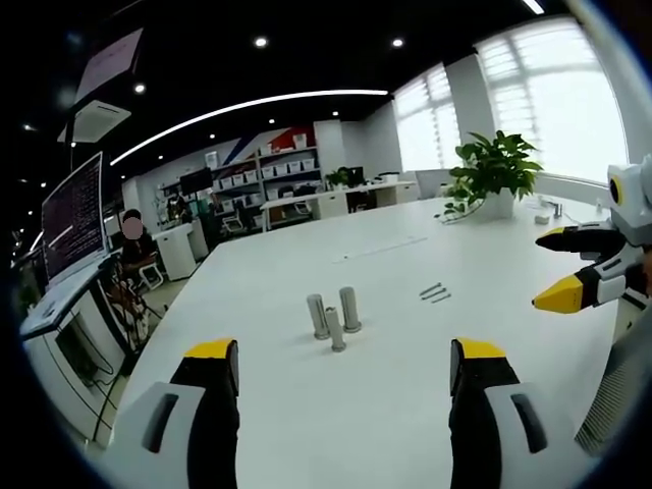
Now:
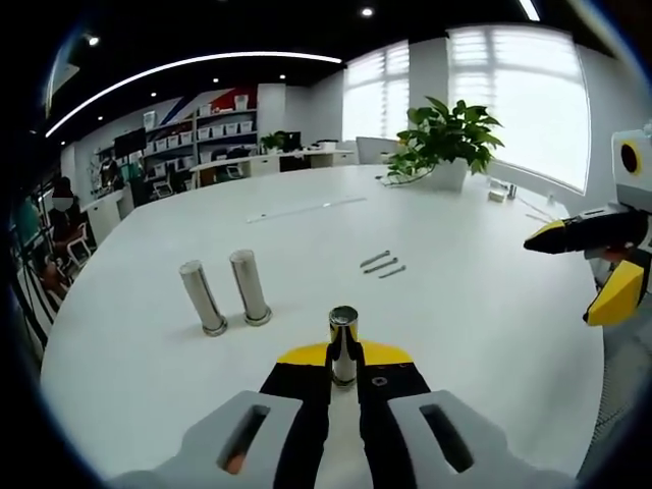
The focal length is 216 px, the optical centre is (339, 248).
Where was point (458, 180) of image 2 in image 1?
[507, 208]
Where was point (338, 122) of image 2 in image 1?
[396, 154]
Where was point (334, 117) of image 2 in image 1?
[392, 149]
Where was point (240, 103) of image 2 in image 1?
[300, 142]
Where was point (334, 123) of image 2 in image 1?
[393, 155]
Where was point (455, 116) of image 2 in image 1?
[496, 146]
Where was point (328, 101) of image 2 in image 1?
[383, 133]
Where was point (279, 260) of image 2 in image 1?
[363, 292]
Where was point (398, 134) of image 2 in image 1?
[452, 170]
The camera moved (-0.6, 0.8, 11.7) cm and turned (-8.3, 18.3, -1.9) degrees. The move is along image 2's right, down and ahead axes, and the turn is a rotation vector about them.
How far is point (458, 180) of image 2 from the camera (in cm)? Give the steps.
In image 1: (507, 208)
Lens distortion: too large to triangulate
Estimated depth ≈ 68.5 cm
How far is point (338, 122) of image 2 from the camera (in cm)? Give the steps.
In image 1: (396, 154)
Lens distortion: too large to triangulate
Estimated depth ≈ 416.2 cm
